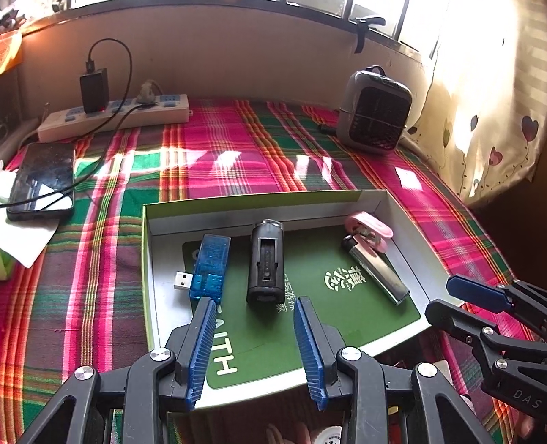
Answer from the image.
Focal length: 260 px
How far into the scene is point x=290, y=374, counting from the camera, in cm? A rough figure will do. 15 centimetres
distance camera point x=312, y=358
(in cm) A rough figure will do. 8 centimetres
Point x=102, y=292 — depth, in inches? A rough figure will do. 6 inches
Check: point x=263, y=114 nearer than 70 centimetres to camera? yes
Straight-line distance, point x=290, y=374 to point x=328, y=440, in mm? 52 millimetres
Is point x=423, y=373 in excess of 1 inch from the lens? yes
